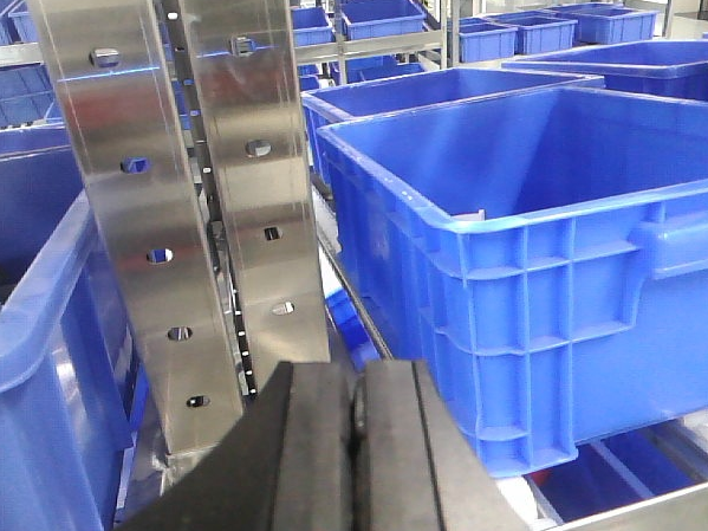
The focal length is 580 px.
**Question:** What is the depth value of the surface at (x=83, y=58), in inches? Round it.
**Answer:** approximately 10 inches

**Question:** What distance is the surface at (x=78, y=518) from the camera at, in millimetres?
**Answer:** approximately 283 millimetres

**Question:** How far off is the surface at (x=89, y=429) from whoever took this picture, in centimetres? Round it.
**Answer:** approximately 31 centimetres

